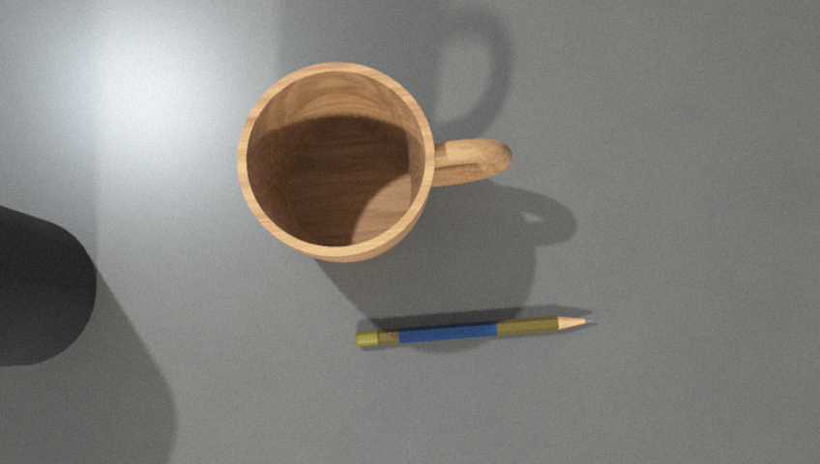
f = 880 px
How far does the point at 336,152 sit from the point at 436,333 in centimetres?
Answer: 10 centimetres
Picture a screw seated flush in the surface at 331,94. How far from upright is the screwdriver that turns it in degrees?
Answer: 87 deg
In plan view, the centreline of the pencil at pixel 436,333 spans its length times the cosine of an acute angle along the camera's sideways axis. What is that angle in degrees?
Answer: 5 deg
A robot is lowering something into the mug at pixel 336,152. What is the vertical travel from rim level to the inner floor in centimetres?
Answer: 7 centimetres
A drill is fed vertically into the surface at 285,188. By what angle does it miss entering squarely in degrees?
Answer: 77 deg
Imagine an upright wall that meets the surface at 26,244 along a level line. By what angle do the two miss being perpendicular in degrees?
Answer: 90 deg
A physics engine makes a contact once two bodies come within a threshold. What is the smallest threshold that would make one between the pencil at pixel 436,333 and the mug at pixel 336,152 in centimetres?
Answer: 3 centimetres
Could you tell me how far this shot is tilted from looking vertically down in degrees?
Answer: 7 deg
